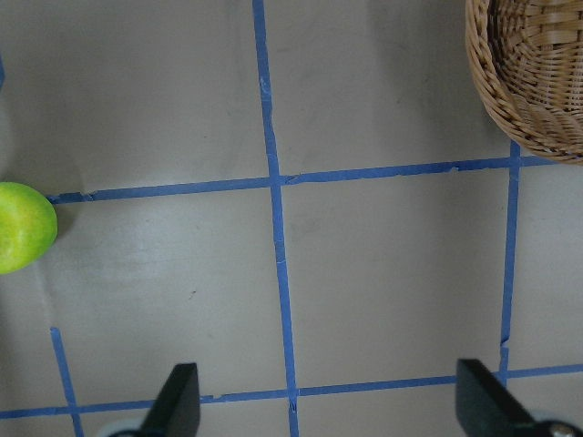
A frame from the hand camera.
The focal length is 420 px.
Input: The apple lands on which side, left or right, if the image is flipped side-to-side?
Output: Right
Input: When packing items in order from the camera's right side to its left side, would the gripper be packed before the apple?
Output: Yes
